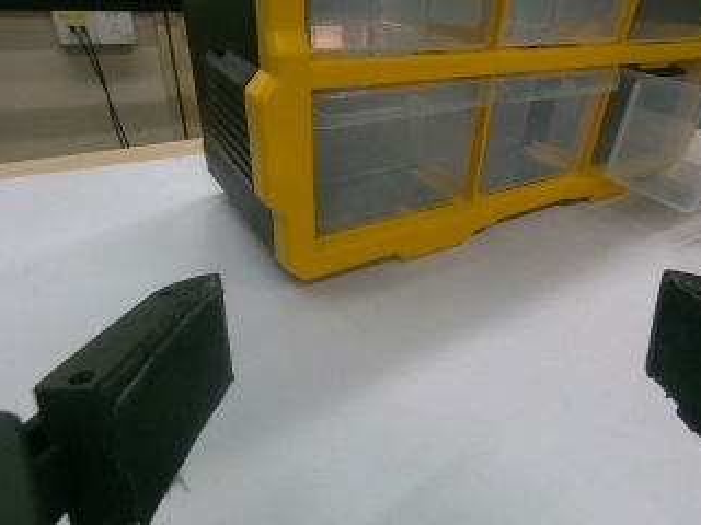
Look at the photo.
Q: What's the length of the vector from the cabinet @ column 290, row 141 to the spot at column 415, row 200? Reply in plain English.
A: It comes to 4.1 inches.
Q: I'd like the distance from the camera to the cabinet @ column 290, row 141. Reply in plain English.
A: Around 8.6 inches.
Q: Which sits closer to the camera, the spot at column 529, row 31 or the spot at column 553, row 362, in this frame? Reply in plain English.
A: Should be the spot at column 553, row 362.
